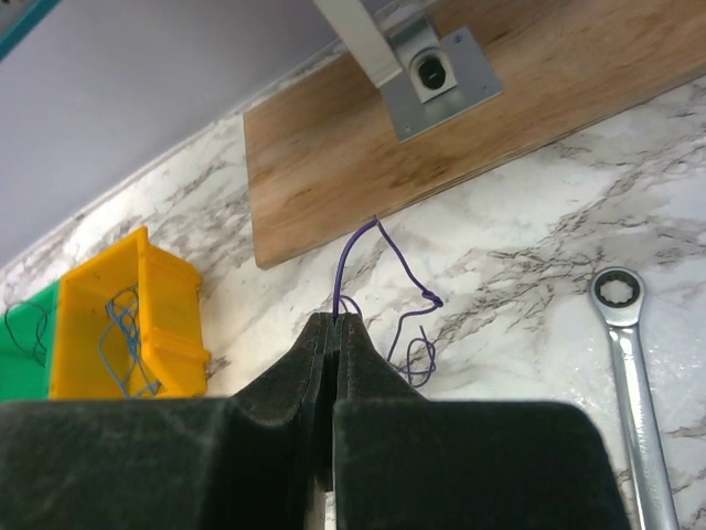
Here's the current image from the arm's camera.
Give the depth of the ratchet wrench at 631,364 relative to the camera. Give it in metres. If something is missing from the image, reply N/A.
0.264 m
